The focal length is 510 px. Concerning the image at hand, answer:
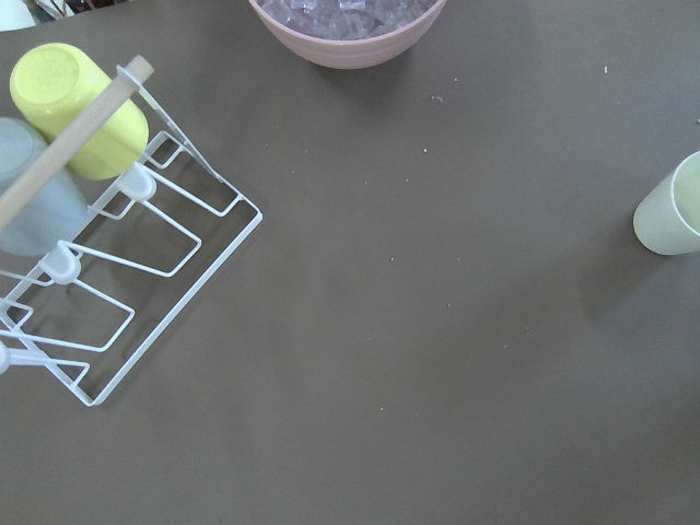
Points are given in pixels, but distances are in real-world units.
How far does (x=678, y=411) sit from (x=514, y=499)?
0.159m

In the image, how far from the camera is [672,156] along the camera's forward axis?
1.566 feet

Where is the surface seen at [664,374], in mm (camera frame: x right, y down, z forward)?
(271, 94, 438)

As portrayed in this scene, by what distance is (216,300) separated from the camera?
0.470 meters

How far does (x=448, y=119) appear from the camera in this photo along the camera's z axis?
0.495 meters

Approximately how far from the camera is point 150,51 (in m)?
0.524

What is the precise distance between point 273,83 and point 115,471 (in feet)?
1.282

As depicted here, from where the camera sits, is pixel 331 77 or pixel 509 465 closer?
pixel 509 465

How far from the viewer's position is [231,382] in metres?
0.454

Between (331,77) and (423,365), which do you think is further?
(331,77)

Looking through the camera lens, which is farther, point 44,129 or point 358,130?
point 358,130

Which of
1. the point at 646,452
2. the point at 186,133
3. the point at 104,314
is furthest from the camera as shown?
the point at 186,133

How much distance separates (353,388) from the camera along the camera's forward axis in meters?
0.448

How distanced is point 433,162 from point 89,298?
0.349 m

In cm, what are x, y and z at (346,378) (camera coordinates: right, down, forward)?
(-0.4, 10.0, 45.0)

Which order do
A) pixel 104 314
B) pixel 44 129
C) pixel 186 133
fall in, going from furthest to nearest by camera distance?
pixel 186 133 → pixel 104 314 → pixel 44 129

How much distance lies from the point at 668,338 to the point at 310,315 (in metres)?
0.317

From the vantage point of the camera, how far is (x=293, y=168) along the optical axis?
0.492 meters

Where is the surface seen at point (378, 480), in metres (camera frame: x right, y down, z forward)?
(0.024, 0.183, 0.432)

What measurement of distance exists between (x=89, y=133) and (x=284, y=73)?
23.9cm

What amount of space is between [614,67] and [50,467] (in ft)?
2.114

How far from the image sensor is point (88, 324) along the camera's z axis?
1.542 ft

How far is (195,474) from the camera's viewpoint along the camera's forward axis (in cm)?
44.0
